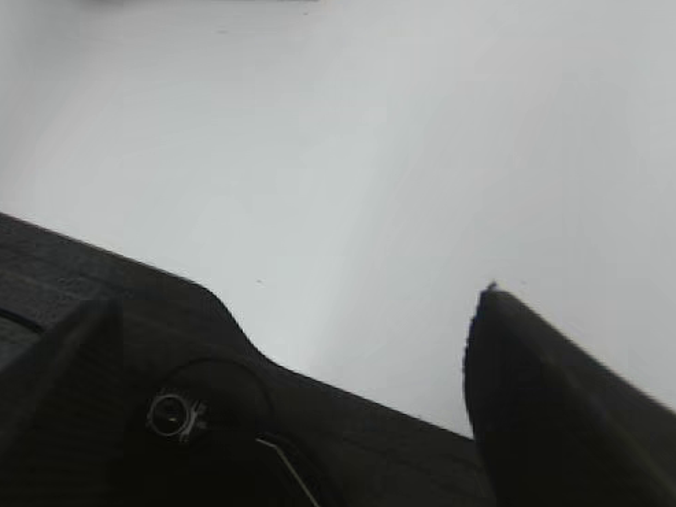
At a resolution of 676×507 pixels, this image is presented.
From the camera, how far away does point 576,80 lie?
0.338 m

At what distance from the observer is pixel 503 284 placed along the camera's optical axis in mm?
325

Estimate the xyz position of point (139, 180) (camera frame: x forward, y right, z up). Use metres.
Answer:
(0.359, -0.108, 0.040)

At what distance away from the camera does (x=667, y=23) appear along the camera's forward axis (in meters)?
0.337

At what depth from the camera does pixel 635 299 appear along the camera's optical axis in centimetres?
31.6

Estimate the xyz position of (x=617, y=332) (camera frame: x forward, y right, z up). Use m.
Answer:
(0.315, 0.125, -0.035)

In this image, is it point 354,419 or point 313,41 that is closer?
point 313,41

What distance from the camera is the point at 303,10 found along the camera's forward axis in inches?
14.36

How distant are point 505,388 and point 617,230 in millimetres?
243

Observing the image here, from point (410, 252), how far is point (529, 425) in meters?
0.236

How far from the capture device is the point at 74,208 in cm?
36.0

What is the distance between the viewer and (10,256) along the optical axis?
4.144 ft

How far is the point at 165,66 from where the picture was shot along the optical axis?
370mm

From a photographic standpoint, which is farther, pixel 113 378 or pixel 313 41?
pixel 313 41

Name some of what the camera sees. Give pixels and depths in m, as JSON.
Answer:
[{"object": "floor", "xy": [409, 472], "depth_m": 1.068}]

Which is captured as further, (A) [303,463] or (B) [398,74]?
(A) [303,463]

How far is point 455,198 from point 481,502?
2.724 feet

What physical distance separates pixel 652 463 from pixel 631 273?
26.6 centimetres
